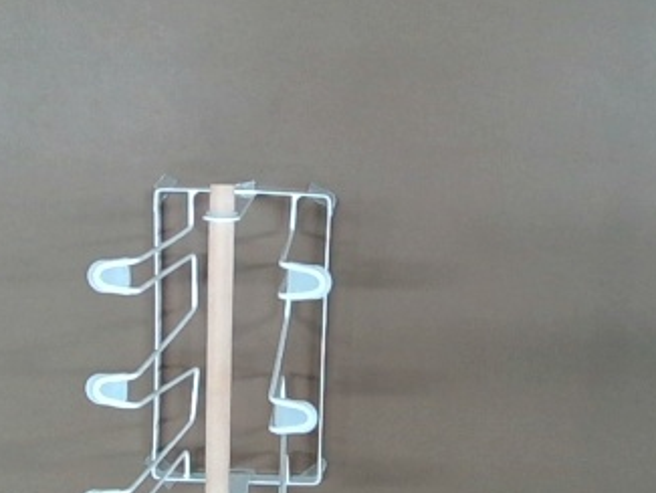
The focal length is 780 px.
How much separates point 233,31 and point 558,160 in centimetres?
26.1

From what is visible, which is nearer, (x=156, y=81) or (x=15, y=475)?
(x=156, y=81)

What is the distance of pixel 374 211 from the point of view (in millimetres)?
597

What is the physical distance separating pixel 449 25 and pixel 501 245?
0.555 feet

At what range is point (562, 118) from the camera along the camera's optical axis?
591mm

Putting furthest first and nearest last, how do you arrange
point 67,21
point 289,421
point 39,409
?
point 39,409, point 67,21, point 289,421

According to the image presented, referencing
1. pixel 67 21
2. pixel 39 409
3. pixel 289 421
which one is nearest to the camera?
pixel 289 421

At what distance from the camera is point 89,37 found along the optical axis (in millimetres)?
573

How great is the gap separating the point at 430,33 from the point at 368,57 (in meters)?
0.049

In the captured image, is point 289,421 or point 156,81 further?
point 156,81

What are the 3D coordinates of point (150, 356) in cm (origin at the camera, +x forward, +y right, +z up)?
(60.7, -13.9, -8.6)

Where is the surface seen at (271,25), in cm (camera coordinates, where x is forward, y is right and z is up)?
(57.6, -4.2, 16.3)

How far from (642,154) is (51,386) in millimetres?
490

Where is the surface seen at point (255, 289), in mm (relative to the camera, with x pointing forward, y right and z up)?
(601, -56, -33)

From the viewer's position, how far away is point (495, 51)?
0.583 m

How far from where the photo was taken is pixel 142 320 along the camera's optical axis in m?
0.603

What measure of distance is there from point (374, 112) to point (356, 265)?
11.6 cm

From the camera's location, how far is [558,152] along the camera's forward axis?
0.595m

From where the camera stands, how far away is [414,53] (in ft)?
1.909

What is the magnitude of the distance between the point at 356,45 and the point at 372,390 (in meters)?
0.264

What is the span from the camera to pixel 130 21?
0.573m

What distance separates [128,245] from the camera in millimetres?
594
